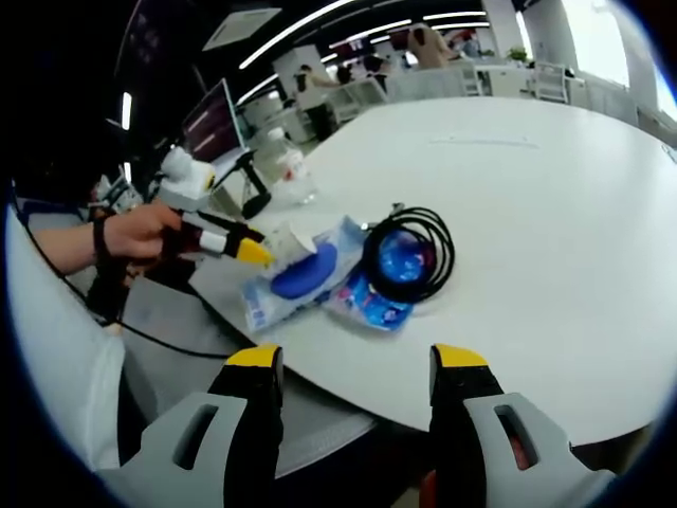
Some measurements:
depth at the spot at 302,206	18.9 in
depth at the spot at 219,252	9.4 in
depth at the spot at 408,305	8.9 in
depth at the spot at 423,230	11.8 in
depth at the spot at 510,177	12.0 in
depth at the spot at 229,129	19.8 in
